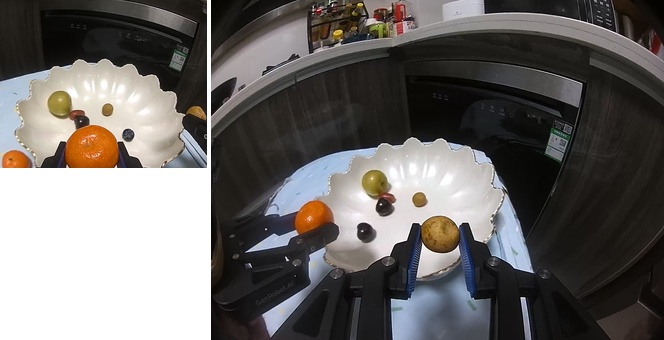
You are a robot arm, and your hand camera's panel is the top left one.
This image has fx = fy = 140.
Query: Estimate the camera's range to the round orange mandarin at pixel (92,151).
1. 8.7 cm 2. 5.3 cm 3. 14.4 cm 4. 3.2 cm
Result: 1
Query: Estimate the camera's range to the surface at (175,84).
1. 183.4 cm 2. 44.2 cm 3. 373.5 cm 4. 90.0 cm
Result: 2
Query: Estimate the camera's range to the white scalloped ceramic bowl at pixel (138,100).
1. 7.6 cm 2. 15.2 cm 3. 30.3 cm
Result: 3
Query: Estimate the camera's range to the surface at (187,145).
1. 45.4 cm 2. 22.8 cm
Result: 2
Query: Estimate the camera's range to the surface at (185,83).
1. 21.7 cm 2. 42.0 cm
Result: 2
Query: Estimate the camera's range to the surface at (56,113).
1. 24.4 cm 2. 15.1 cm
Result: 1
